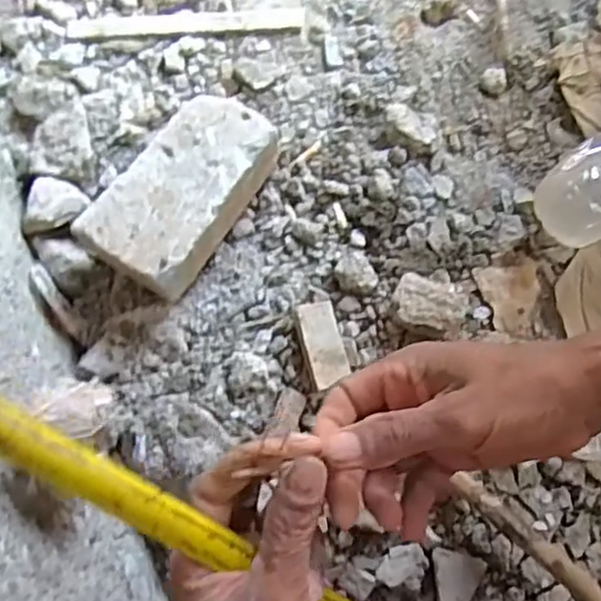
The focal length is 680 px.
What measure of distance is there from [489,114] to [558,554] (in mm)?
480

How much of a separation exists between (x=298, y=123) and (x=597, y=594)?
568 millimetres

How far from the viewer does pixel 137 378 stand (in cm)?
70.0

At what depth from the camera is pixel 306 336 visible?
684mm

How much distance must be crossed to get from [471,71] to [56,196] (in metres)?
0.48

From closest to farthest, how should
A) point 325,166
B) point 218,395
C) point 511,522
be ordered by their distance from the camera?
point 511,522
point 218,395
point 325,166

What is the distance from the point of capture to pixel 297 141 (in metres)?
0.77

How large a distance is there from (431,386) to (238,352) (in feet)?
1.31

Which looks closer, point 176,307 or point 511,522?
point 511,522

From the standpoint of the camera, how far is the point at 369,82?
0.78m

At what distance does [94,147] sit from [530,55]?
0.50 m

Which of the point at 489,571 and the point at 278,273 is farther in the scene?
the point at 278,273

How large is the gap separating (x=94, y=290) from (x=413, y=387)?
509 mm

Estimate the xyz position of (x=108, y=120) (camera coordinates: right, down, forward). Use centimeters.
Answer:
(-21.0, -20.1, 80.0)

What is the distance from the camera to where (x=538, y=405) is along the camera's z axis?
11.37 inches

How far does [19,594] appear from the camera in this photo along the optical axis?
466 millimetres

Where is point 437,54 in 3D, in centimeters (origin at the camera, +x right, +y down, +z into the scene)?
(16.1, -28.7, 78.1)

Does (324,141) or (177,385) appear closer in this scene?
(177,385)

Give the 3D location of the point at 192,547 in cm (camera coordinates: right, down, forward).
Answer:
(-4.4, 10.5, 29.3)

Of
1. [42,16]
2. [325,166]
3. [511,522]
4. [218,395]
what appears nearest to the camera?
[511,522]

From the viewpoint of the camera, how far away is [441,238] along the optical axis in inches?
28.10

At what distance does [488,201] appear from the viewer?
724 mm

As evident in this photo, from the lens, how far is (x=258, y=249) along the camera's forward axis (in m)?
0.74
